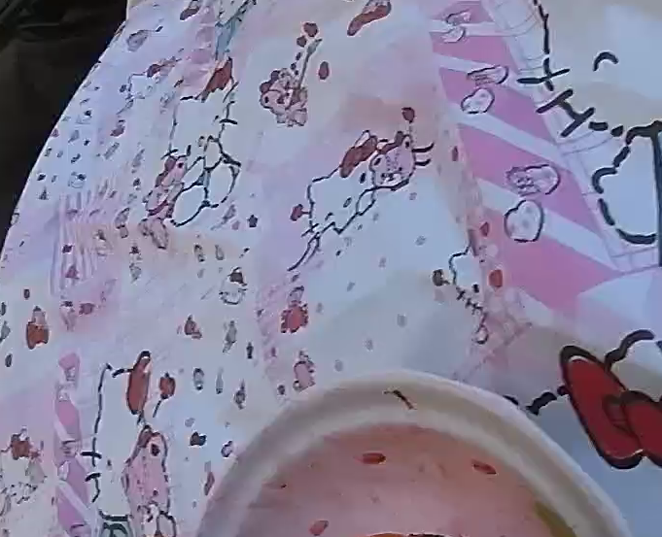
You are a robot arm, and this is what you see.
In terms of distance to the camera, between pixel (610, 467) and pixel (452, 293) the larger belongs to pixel (452, 293).
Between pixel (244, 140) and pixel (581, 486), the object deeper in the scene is pixel (244, 140).
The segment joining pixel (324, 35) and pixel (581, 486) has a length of 26.5 cm.
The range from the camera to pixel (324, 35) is 30.6 cm.
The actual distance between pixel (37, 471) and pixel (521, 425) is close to 35.6 cm.
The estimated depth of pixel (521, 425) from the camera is 13.0 cm.
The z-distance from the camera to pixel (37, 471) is 36.4 cm.
